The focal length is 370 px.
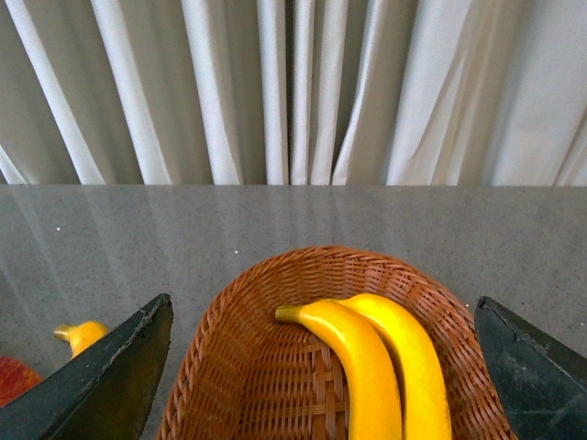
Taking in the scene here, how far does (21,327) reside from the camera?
15.56 inches

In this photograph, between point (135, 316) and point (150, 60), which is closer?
point (135, 316)

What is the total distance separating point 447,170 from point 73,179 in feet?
2.31

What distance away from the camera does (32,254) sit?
502 mm

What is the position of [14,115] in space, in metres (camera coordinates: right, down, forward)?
(-0.481, -0.188, 0.623)

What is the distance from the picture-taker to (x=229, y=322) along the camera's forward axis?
33.2cm

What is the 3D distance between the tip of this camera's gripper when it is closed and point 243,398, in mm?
250

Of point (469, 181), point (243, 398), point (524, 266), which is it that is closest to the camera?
point (243, 398)

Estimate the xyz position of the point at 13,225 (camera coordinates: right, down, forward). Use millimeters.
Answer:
(-435, 3, 561)

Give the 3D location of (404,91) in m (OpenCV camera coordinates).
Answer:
(0.169, -0.202, 0.552)

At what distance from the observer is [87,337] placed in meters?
0.34

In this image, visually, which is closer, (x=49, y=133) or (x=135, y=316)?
(x=135, y=316)

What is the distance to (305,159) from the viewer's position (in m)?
0.63

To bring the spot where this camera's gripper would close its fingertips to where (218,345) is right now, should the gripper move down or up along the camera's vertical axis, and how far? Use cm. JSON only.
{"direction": "down", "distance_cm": 8.1}

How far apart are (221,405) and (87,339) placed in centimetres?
15.0

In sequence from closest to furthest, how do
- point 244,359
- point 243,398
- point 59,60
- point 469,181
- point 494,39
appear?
point 243,398
point 244,359
point 494,39
point 59,60
point 469,181

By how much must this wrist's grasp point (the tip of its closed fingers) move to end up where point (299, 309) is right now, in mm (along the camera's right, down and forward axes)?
(-2, 60, 255)

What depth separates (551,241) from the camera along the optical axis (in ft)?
1.66

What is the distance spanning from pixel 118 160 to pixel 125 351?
2.309 feet

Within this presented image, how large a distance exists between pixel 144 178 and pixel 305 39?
383mm

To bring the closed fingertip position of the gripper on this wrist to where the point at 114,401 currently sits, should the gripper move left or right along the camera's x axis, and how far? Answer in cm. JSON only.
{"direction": "left", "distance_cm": 4.3}

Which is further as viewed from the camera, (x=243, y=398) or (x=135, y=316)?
(x=243, y=398)

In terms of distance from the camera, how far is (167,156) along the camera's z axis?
649 mm

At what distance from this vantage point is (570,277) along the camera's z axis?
44.5cm

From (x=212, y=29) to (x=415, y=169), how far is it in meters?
0.39

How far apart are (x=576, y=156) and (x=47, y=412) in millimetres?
752

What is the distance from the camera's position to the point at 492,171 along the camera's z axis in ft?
2.11
